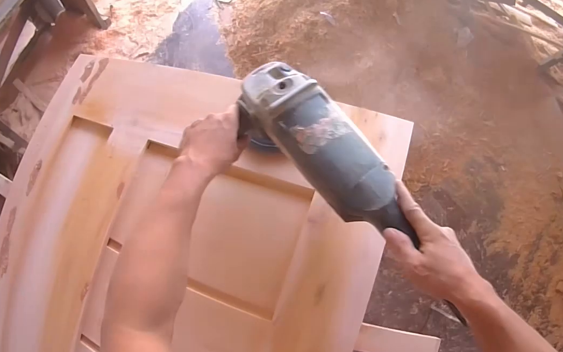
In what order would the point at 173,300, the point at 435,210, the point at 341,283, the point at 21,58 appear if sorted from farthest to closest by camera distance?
the point at 21,58 → the point at 435,210 → the point at 341,283 → the point at 173,300

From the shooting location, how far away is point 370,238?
514 mm

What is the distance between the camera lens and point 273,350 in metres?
0.474

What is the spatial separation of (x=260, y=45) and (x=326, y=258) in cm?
149.0

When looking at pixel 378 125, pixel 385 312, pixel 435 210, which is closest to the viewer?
pixel 378 125

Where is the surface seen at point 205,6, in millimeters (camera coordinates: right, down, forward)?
(-575, -1201, 2108)

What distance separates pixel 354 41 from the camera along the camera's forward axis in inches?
56.63

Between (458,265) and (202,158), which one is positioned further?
(202,158)

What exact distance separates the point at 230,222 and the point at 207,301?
0.465ft

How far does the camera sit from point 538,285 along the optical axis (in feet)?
3.879

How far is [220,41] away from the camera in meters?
1.938

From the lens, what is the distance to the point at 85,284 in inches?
21.60

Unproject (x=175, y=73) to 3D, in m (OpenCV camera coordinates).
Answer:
(-0.243, -0.227, 0.696)

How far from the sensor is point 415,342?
474mm

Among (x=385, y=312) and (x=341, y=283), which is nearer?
(x=341, y=283)

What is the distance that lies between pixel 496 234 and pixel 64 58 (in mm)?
2957

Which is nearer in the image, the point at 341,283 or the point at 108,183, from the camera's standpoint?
the point at 341,283

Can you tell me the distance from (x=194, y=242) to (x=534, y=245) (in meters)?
1.568

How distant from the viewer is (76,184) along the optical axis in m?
0.628

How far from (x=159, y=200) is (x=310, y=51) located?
1.325m

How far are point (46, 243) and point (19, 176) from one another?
23.9cm

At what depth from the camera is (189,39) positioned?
6.481 ft

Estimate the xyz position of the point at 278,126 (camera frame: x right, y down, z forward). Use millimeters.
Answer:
(-4, -67, 450)
